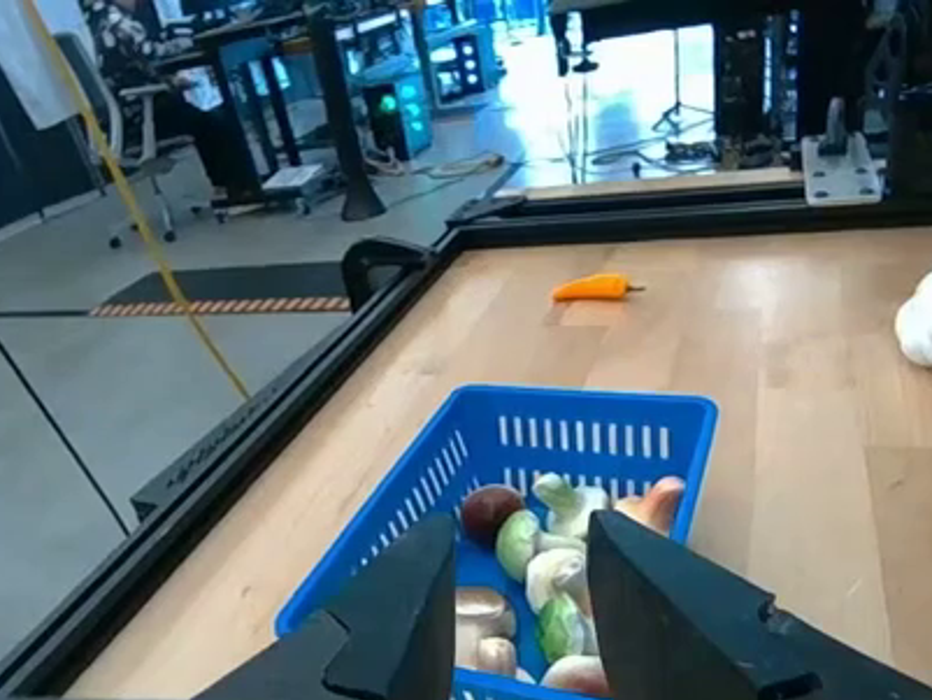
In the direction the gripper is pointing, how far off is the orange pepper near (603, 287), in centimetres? 43.2
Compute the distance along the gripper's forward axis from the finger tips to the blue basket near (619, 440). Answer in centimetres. 19.7
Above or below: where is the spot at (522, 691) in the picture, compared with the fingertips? below
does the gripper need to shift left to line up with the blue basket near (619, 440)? no
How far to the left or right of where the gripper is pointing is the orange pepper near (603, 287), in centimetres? 9.0 right
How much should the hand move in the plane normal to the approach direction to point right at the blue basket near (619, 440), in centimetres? 5.7 right / 5.8 down
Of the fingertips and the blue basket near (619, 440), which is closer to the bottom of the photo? the fingertips
